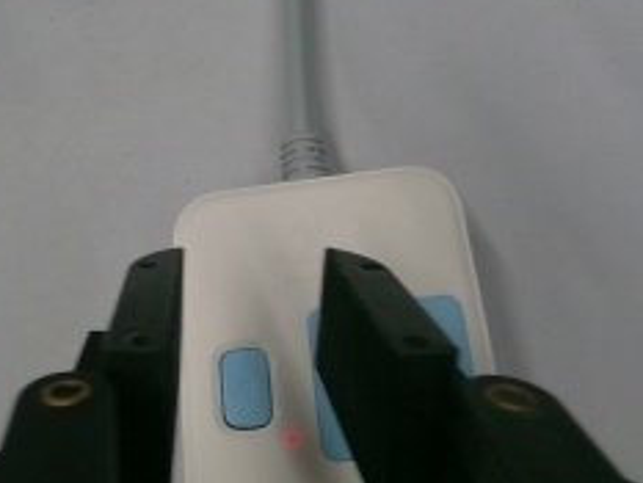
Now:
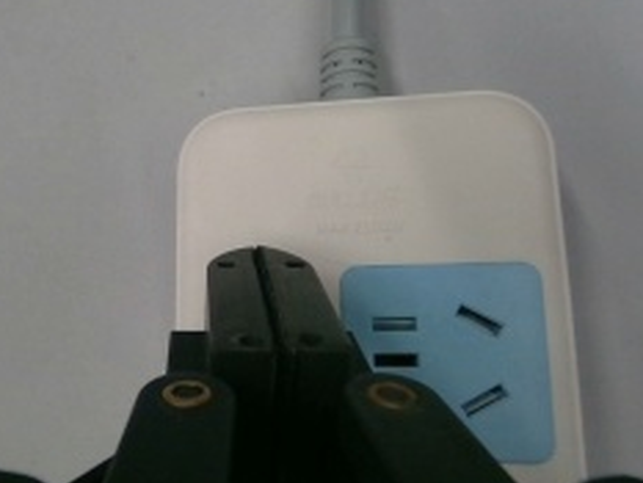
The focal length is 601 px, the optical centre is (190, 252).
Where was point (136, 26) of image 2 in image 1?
[131, 130]
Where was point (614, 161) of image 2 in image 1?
[519, 214]
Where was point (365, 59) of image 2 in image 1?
[315, 147]
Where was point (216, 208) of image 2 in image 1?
[206, 270]
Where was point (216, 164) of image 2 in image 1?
[204, 236]
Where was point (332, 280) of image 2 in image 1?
[300, 319]
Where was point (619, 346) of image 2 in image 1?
[540, 361]
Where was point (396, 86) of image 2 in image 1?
[343, 166]
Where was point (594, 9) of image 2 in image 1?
[491, 98]
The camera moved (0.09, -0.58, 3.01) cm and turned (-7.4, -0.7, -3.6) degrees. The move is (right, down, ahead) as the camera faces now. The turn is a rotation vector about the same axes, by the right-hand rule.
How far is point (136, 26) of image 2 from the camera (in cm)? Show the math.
Same point in image 1: (131, 130)
Lens distortion: small
Without the rotation = (131, 130) rotated by (7.4, 0.7, 3.6) degrees = (147, 43)
Parallax in y = 43 - 26 = 17 px
Pixels from centre = 43 - 252 = -209 px
Depth = (focal length · move down - pixels from centre · move ahead) / parallax = (601 · (-0.58) - (-209) · 3.01) / 17 = (-348.58 - (-629.09)) / 17 = 280.51 / 17 = 16.5 cm
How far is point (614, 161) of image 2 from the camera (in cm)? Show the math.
Same point in image 1: (519, 214)
Lens distortion: small
Without the rotation = (519, 214) rotated by (7.4, 0.7, 3.6) degrees = (538, 156)
Parallax in x = 538 - 614 = -76 px
Pixels from centre = 538 - 190 = 348 px
Depth = (focal length · move right - pixels from centre · move ahead) / parallax = (601 · 0.09 - 348 · 3.01) / (-76) = (54.09 - 1047.48) / (-76) = -993.39 / (-76) = 13.1 cm
